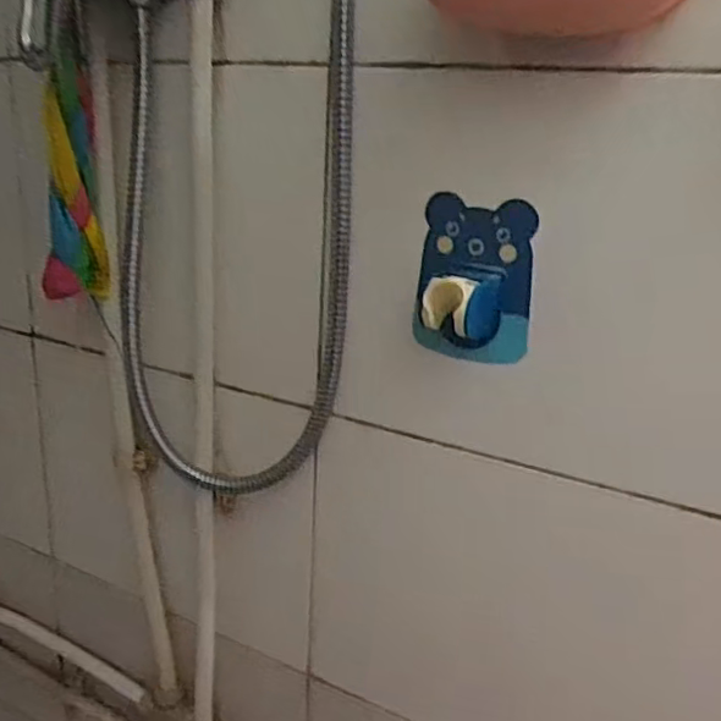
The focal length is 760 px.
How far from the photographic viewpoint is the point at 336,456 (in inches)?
23.38

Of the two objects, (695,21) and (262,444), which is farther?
(262,444)

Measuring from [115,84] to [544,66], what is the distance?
0.342 meters

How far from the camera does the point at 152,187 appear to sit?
569 millimetres

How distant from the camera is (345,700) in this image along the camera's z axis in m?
0.670

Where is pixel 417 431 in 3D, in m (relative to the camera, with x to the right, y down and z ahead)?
(0.042, 0.052, 0.554)

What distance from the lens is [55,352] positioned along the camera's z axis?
2.538 ft

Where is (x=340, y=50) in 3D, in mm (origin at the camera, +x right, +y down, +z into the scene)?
(-13, -201, 491)

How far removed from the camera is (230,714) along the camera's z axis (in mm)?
707

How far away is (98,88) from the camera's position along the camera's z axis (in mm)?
587

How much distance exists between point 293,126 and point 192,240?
4.65 inches

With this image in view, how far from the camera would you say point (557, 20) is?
414mm

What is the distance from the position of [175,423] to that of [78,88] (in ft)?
0.888

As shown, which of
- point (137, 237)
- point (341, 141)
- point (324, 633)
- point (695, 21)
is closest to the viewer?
point (695, 21)

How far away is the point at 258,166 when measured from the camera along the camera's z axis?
22.91 inches

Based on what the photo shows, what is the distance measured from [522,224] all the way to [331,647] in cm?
40.6

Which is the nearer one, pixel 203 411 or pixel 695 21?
pixel 695 21

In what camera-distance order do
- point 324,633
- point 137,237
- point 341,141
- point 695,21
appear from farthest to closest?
point 324,633
point 137,237
point 341,141
point 695,21

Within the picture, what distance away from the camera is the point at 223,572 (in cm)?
66.9

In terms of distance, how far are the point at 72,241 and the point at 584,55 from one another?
0.398 m

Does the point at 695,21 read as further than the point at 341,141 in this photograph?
No

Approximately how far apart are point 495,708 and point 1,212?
62.2cm

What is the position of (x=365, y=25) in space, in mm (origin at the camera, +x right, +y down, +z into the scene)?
(4, -215, 484)
